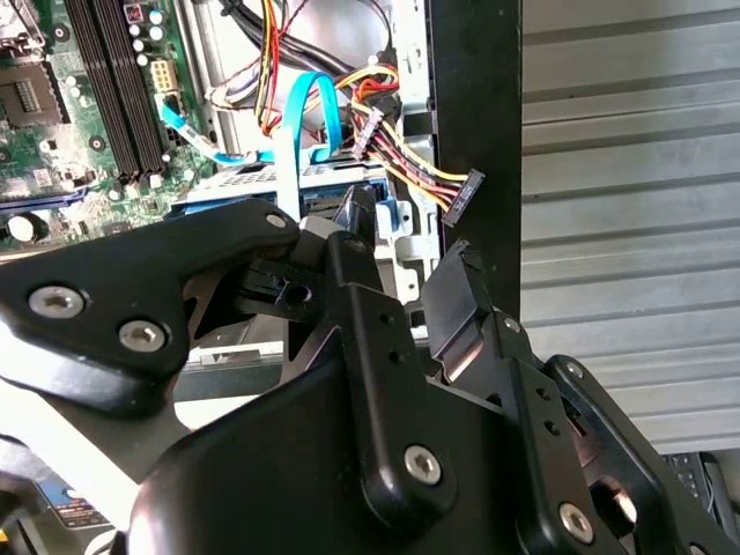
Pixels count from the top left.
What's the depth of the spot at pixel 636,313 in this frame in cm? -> Approx. 42.4 cm
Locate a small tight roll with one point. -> Small tight roll not found
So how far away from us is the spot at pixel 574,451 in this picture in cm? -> Approx. 8.5 cm
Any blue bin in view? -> Nope
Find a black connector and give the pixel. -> 459,194
